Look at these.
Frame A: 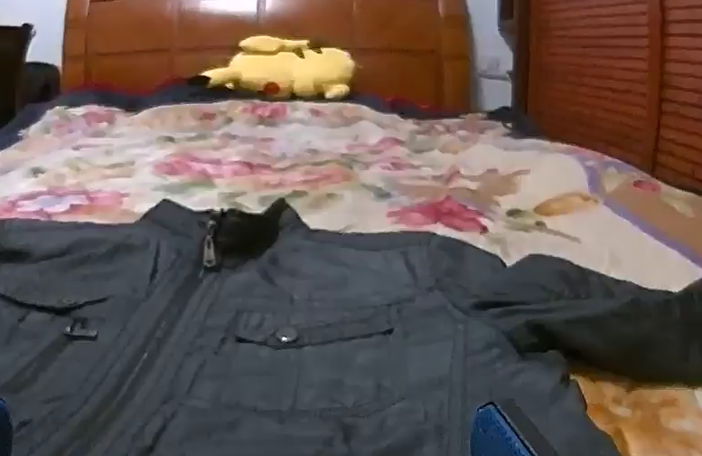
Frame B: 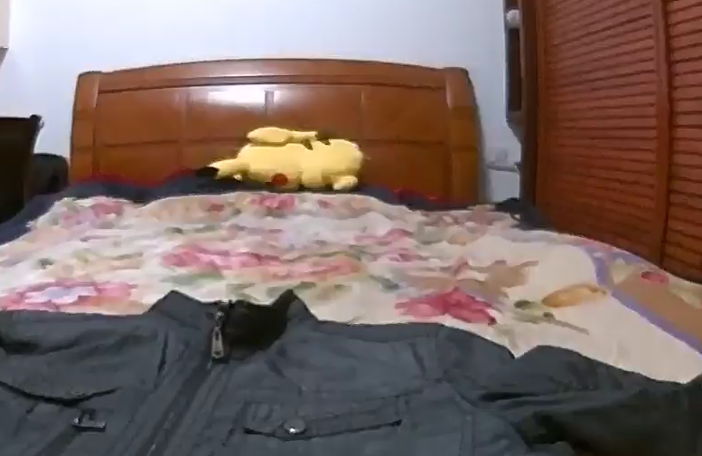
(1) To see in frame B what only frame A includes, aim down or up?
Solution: down
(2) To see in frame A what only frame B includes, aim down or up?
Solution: up
